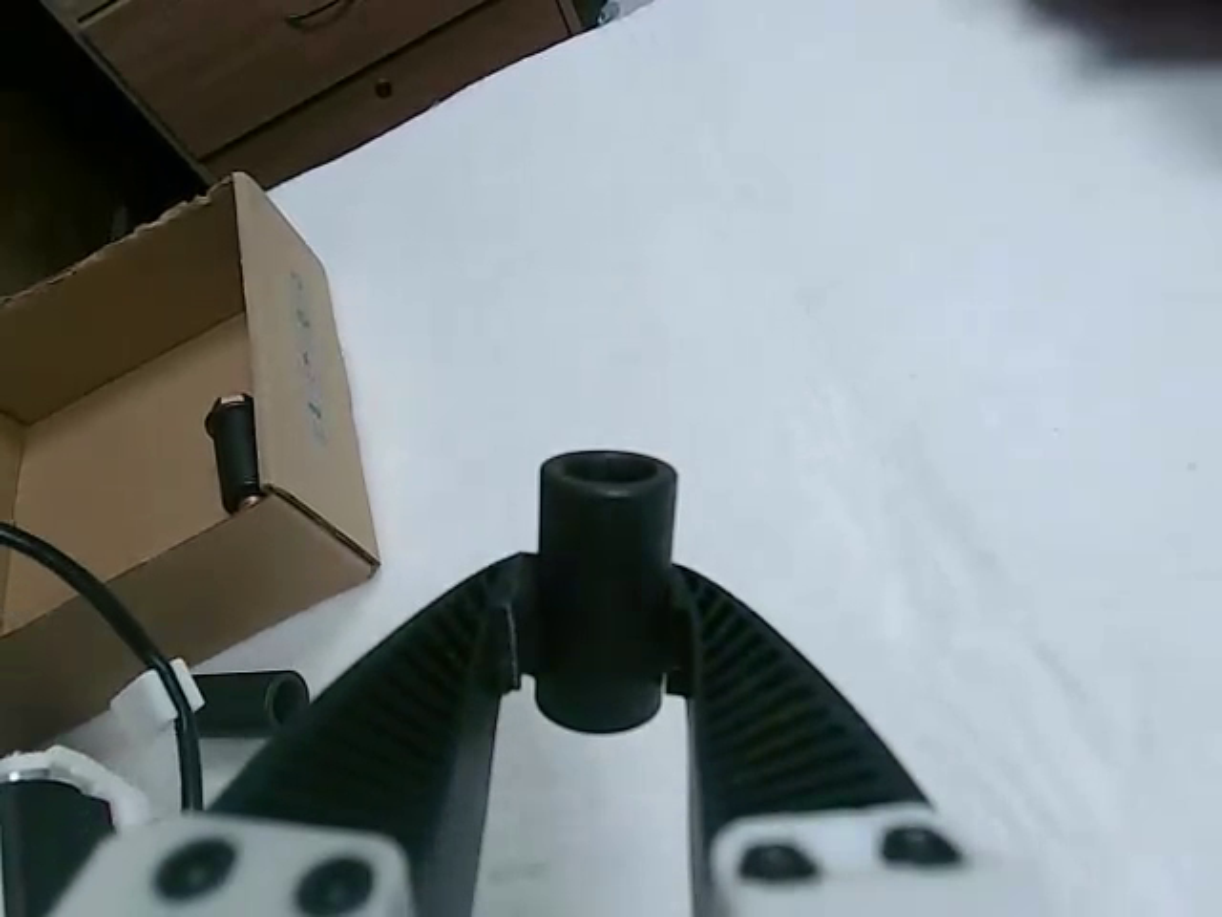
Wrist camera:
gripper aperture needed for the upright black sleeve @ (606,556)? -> Probably around 0.8 inches.
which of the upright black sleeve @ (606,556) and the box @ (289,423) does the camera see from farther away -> The box sits farther back.
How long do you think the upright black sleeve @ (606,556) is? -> It comes to about 1.7 inches.
